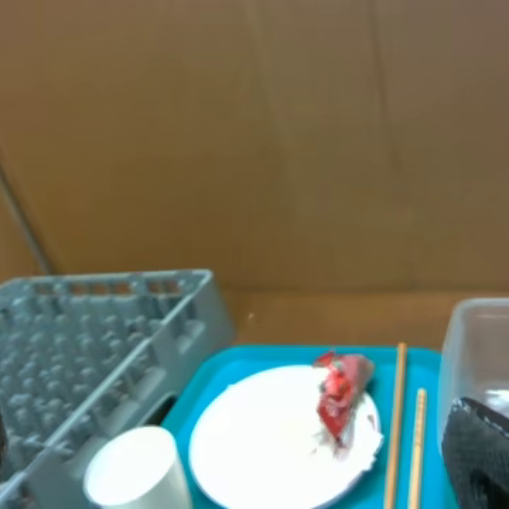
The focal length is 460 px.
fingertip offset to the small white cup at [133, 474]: 7.2 cm left, 24.2 cm down, 18.7 cm forward
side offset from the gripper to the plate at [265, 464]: 3.9 cm right
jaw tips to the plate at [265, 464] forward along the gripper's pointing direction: 24.1 cm
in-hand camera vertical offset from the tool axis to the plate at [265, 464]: 29.3 cm down
